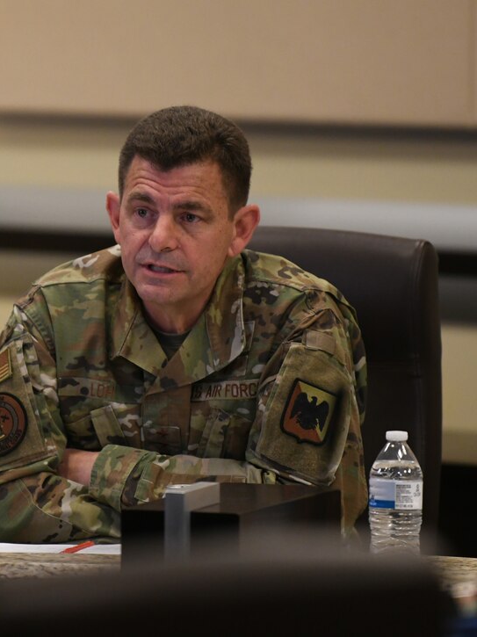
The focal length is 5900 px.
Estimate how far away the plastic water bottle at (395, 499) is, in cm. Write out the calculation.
Opposite edges: (395, 430), (395, 551)
True size across the line of sight ≈ 13.7 cm
Apparent size = 551 − 430 = 121 px
Depth = focal length × true size ÷ apparent size = 5900 × 13.7 ÷ 121 = 668.0 cm
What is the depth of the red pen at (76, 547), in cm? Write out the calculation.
Opposite edges: (61, 553), (94, 542)
True size across the line of sight ≈ 3.8 cm
Apparent size = √((94 − 61)² + (553 − 542)²) = 35 px
Depth = focal length × true size ÷ apparent size = 5900 × 3.8 ÷ 35 = 640.6 cm
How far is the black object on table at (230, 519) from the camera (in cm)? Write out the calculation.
Opposite edges: (120, 530), (341, 505)
True size across the line of sight ≈ 23.3 cm
Apparent size = √((341 − 120)² + (530 − 505)²) = 222 px
Depth = focal length × true size ÷ apparent size = 5900 × 23.3 ÷ 222 = 619.2 cm
